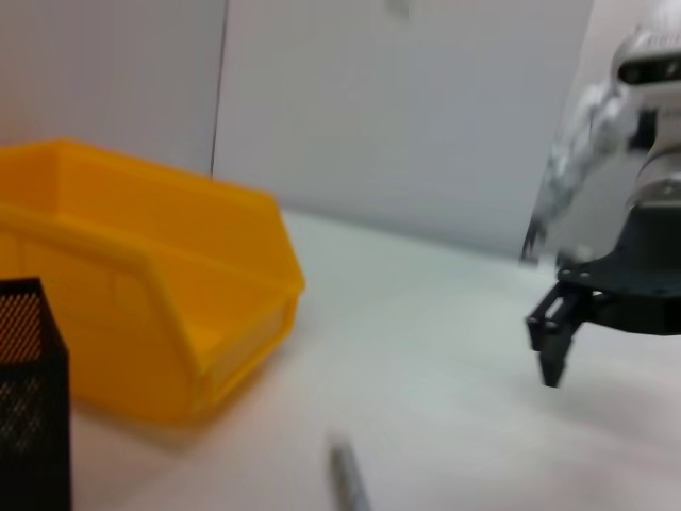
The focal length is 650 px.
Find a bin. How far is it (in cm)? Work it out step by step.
Location: (197, 293)
Endpoints: (100, 407), (165, 168)
Apparent span = sqrt((165 - 100)**2 + (407 - 168)**2) = 248 px
Real span ~ 17.5 cm
Depth = focal length * real span / apparent span = 650 * 17.5 / 248 = 45.9 cm
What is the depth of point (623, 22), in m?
2.27
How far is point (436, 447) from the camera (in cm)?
40.7
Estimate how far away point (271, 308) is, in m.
0.42
